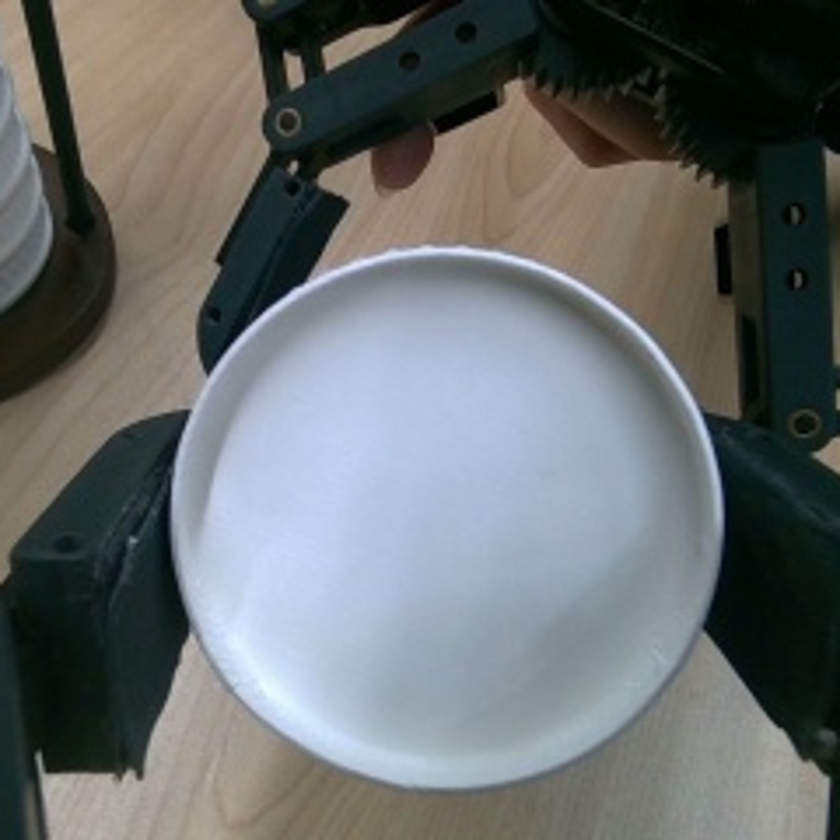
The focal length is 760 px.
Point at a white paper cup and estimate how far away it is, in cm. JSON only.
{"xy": [446, 505], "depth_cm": 8.0}
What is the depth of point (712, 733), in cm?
17.9
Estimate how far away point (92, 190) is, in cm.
23.2
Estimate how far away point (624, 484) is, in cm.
7.8
